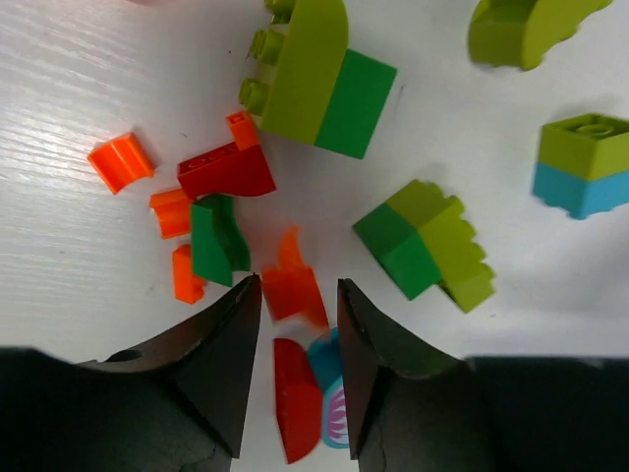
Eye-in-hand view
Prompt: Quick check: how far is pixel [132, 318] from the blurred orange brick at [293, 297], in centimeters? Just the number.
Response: 7.7

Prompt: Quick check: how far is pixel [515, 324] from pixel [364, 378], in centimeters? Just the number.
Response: 22.8

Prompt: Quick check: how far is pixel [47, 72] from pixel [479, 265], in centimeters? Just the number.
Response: 18.5

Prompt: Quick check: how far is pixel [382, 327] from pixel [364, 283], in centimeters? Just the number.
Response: 11.1

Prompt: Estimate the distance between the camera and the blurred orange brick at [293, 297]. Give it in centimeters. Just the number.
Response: 15.9

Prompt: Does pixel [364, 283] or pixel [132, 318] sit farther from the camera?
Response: pixel [364, 283]

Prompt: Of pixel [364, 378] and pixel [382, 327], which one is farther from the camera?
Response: pixel [382, 327]

